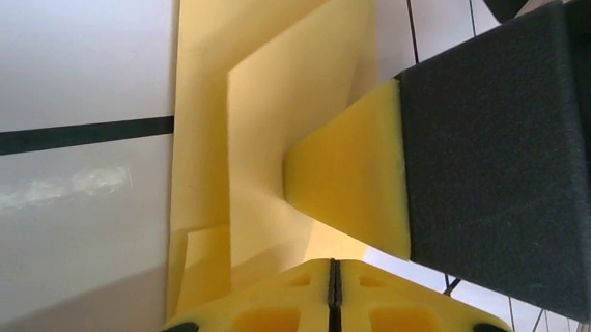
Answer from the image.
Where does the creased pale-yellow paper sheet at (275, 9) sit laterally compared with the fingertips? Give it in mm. Left: 19 mm.
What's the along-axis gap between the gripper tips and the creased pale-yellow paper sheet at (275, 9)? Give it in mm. 62 mm.
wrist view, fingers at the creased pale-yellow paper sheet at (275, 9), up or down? Up.
